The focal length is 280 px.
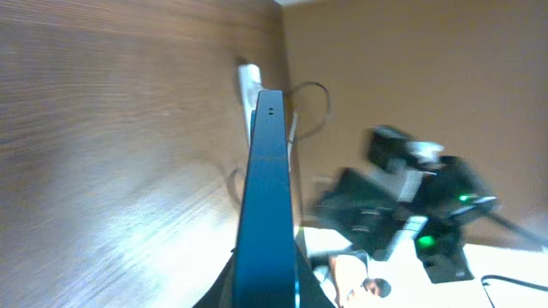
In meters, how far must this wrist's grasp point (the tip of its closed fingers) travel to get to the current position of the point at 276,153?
0.035

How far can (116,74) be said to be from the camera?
1.039 ft

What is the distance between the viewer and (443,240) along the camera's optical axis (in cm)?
34.2

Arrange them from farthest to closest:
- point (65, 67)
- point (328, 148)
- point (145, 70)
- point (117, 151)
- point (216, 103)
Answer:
1. point (328, 148)
2. point (216, 103)
3. point (145, 70)
4. point (117, 151)
5. point (65, 67)

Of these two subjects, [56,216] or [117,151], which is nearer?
[56,216]

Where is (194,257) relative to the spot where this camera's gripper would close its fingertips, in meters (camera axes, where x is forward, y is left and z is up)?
(0.350, 0.127, -0.131)

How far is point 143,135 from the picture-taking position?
0.351m

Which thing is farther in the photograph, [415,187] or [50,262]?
[415,187]

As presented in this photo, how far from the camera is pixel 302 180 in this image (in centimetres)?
108.8

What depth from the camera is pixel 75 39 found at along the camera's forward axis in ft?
0.893

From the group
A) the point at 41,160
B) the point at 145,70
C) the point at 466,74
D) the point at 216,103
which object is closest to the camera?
the point at 41,160

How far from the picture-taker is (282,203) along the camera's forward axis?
3.36 inches

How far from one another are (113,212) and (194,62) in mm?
268

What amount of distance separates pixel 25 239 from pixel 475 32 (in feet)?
3.355

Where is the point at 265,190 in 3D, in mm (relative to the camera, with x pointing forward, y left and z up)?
(90, 3, -12)

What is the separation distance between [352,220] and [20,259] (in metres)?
0.299

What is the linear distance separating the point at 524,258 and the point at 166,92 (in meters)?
1.242

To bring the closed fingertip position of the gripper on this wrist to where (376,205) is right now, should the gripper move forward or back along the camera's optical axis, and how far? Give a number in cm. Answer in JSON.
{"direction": "forward", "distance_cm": 19.0}

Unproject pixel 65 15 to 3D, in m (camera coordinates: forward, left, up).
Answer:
(0.264, 0.200, 0.133)

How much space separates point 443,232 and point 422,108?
24.66 inches

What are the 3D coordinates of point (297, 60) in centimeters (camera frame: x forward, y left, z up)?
(95.2, -7.9, 32.3)

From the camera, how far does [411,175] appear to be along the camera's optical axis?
0.970 ft

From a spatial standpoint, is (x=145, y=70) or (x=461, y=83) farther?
(x=461, y=83)

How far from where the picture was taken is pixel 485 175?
86.4 cm

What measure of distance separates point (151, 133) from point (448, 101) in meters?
0.844

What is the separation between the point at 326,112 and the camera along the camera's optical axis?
97.1 centimetres

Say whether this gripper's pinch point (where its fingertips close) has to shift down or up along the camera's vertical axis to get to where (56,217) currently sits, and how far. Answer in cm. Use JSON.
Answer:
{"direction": "down", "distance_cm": 2.4}
